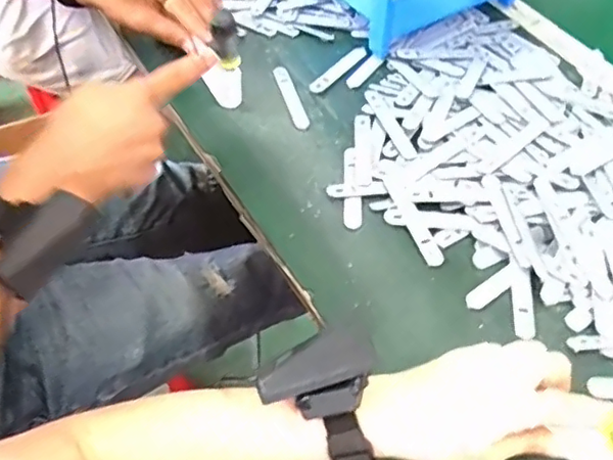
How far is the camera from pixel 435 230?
20.07 inches

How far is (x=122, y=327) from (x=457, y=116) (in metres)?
0.402

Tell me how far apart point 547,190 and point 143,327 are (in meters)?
0.420

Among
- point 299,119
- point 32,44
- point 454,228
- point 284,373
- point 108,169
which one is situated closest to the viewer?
point 284,373

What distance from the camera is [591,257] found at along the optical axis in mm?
476

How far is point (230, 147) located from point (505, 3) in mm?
398

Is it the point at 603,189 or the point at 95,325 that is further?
the point at 95,325

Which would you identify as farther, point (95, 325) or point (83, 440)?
point (95, 325)

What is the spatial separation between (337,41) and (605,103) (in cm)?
29.1

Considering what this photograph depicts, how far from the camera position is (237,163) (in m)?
0.569

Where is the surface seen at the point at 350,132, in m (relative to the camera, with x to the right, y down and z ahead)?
(0.043, -0.095, 0.587)

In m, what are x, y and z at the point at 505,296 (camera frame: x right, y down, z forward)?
(0.157, 0.053, 0.475)

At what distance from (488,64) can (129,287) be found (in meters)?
0.463

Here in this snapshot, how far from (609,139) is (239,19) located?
1.340 feet

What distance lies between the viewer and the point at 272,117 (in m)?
0.592

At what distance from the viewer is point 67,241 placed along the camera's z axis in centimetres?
39.1

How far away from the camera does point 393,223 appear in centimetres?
51.4

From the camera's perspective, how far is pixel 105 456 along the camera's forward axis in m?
0.347

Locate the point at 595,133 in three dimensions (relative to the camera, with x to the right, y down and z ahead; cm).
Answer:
(27.6, -9.2, 57.1)

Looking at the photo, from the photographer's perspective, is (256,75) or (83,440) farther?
(256,75)

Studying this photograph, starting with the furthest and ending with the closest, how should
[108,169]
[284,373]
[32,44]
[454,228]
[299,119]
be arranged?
[32,44] → [299,119] → [454,228] → [108,169] → [284,373]

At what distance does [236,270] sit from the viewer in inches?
29.37

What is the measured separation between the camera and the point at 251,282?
750 millimetres
